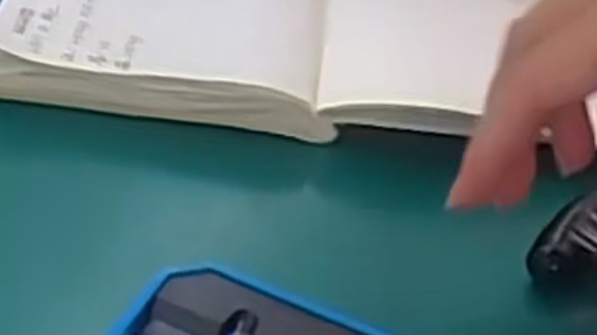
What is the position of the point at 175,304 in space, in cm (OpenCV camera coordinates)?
(-3.2, 3.6, 27.9)

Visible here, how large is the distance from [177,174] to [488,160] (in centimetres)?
13.2

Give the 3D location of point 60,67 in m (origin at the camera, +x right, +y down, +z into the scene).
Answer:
(-0.080, -0.034, 0.355)

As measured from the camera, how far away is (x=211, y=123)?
1.212ft

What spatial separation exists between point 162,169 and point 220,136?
2.4 centimetres

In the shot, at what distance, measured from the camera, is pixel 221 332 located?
278 mm

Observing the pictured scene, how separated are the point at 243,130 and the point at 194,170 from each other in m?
0.023

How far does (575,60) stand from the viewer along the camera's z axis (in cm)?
25.3

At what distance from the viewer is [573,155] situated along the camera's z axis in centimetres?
30.4

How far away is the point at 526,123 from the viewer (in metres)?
0.271

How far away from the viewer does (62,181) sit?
37.2 centimetres

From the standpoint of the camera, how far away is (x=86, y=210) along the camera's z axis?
37.4cm

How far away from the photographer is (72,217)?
0.374 meters

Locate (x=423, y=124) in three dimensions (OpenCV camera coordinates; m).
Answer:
(0.042, -0.015, 0.363)

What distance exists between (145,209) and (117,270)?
0.024 m

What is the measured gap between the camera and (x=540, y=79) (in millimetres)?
260

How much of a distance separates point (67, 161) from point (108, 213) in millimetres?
23

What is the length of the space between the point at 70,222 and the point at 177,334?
0.367 feet
